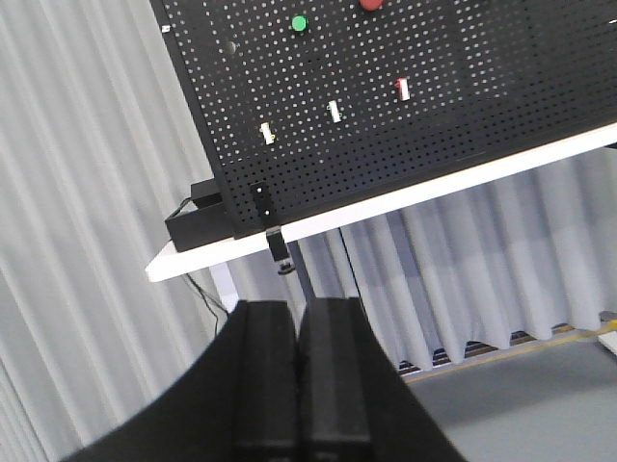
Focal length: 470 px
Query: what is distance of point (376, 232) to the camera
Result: 159.2 centimeters
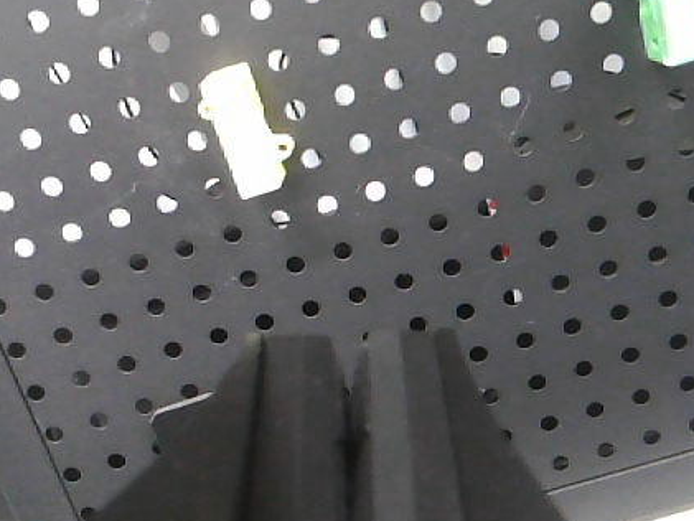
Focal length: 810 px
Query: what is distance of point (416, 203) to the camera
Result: 25.2 centimeters
